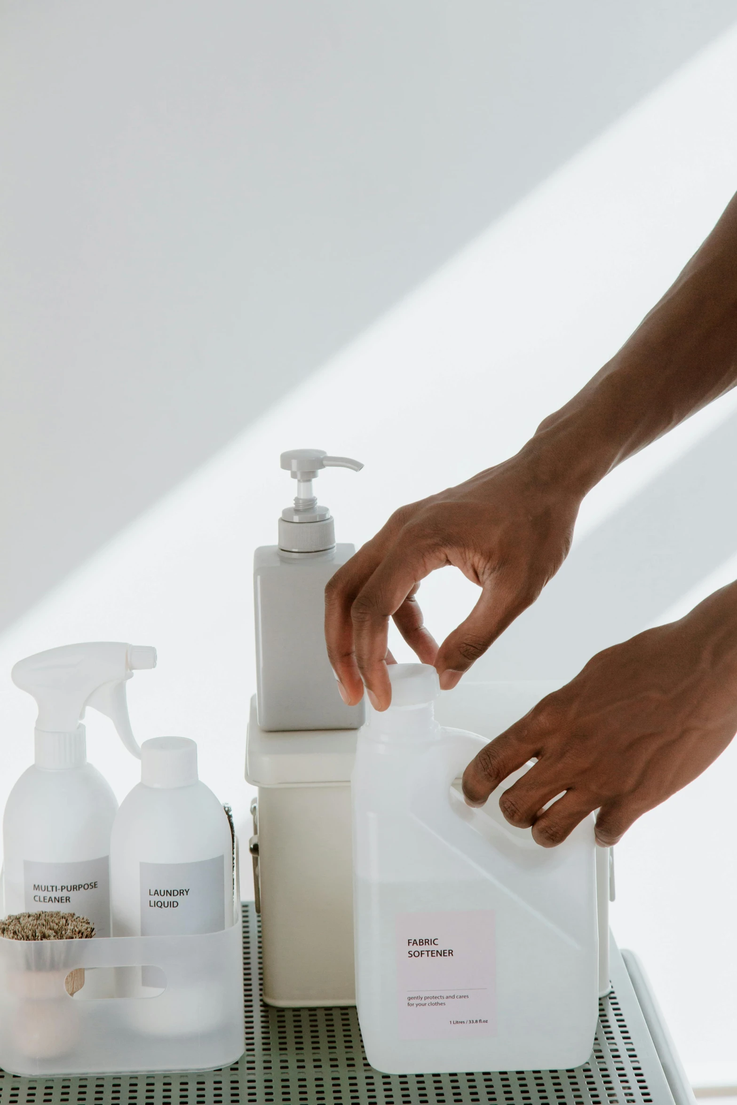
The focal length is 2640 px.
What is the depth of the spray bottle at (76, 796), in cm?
149.5
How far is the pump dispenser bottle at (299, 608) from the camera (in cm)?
154.7
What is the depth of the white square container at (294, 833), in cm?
154.1
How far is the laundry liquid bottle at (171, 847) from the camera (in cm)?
147.0
